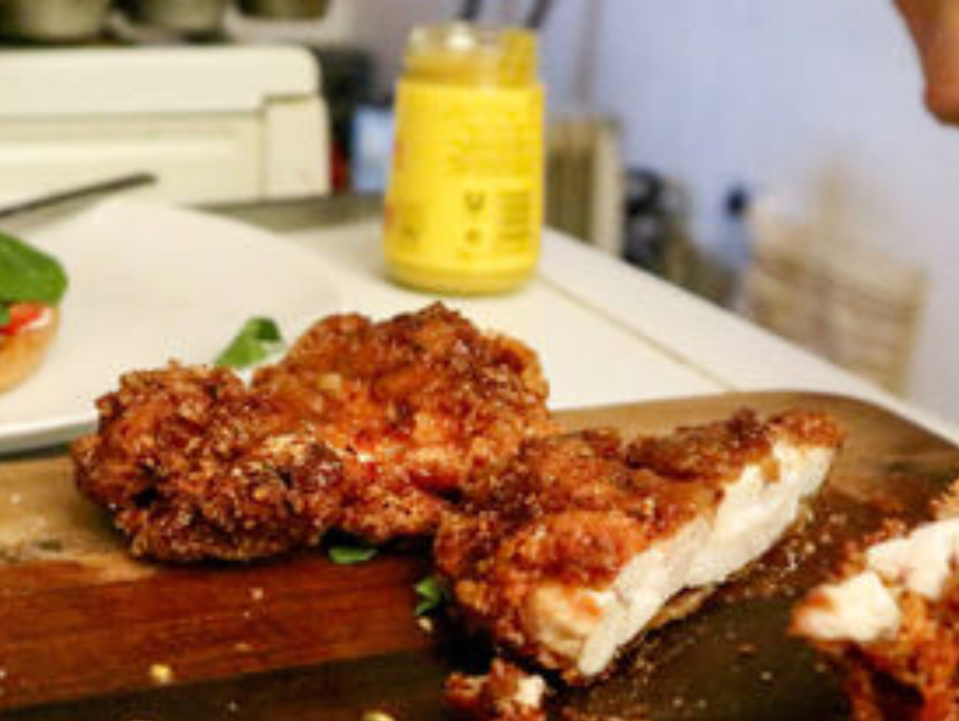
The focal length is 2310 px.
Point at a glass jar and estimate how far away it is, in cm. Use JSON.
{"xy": [467, 162], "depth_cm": 86.4}
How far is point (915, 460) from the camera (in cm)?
74.5
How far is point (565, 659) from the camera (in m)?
0.62
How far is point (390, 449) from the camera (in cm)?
68.1
